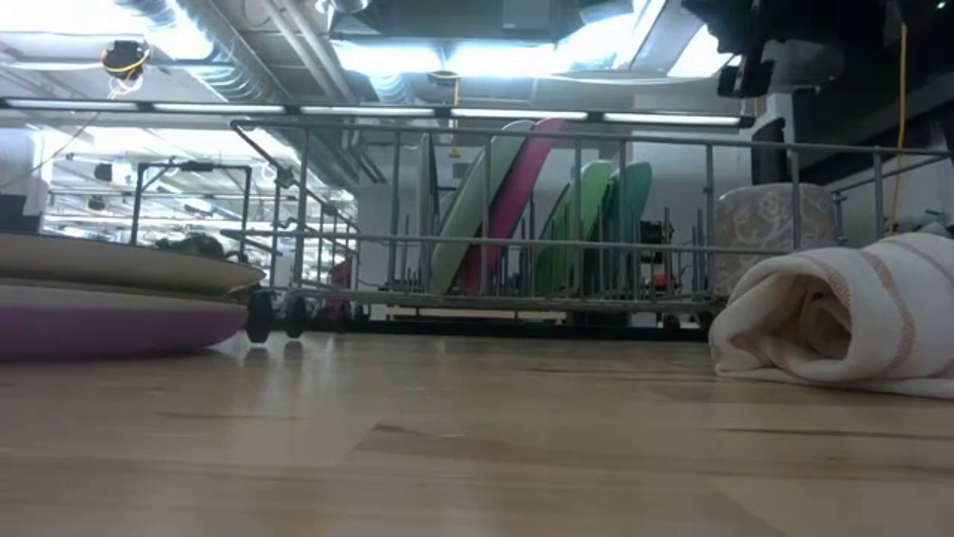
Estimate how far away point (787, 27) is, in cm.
46.9
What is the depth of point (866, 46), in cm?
48.7
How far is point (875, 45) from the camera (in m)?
0.478
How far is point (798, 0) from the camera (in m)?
0.447
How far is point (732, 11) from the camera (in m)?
0.445
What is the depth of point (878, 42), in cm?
47.8
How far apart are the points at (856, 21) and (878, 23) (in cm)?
2.7
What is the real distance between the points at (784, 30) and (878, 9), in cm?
9.0
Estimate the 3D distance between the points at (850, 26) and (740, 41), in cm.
11.1
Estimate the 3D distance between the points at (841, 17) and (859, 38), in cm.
4.1
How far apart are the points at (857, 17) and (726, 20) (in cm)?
13.7
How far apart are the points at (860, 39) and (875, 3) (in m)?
0.032
